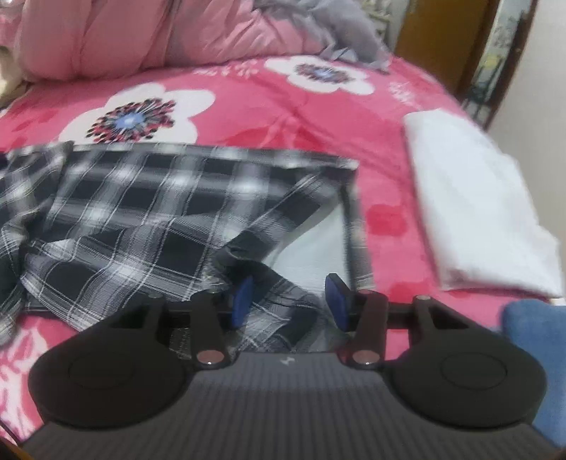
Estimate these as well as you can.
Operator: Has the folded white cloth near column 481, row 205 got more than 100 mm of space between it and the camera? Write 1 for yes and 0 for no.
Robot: 1
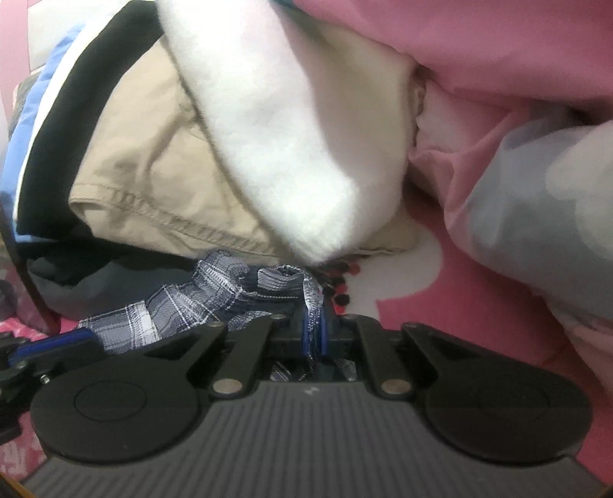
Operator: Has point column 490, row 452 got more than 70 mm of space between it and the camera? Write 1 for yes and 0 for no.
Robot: 0
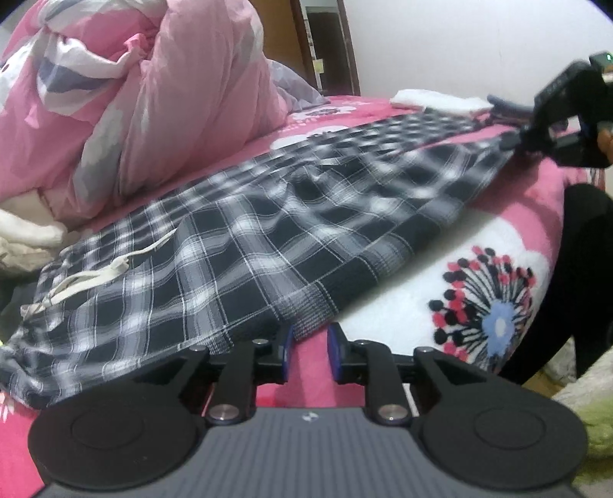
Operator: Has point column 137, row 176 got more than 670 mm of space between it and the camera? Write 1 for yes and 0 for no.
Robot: 0
